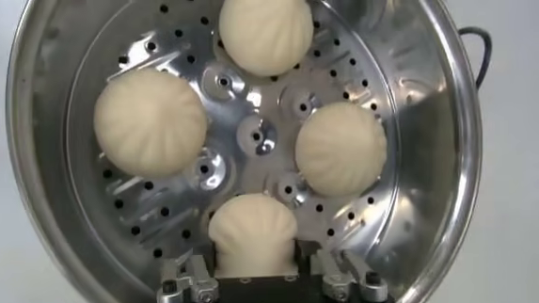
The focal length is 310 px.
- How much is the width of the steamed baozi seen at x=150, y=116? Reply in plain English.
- For the steamed baozi seen at x=150, y=116, the width is 6.7 cm.
